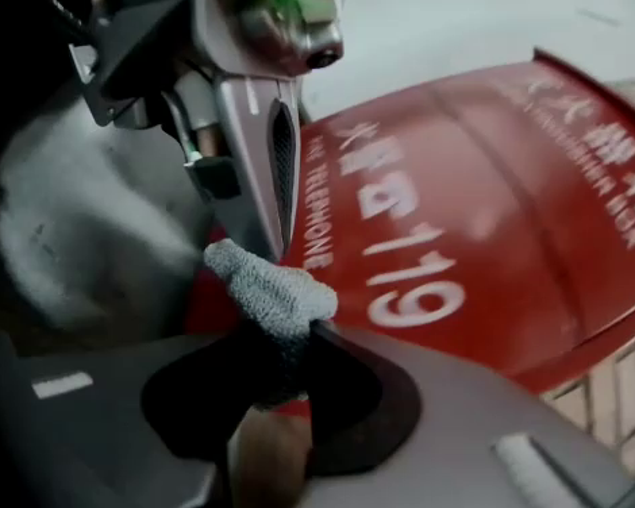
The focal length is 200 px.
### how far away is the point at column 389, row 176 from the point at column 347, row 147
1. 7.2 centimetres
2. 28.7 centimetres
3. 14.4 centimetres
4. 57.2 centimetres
1.

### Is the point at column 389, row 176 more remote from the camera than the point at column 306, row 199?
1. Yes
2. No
2.

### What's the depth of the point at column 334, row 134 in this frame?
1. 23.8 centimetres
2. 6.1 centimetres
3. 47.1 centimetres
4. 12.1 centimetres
1.

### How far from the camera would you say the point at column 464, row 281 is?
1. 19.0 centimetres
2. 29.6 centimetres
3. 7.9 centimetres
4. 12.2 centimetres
4.

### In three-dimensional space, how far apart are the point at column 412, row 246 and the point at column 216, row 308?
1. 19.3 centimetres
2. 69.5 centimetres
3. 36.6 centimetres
1.

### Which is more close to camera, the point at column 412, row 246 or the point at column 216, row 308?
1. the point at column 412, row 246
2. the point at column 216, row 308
1.

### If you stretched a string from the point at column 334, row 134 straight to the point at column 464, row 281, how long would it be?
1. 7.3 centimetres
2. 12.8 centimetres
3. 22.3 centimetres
3.

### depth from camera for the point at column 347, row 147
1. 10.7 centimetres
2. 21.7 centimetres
2.

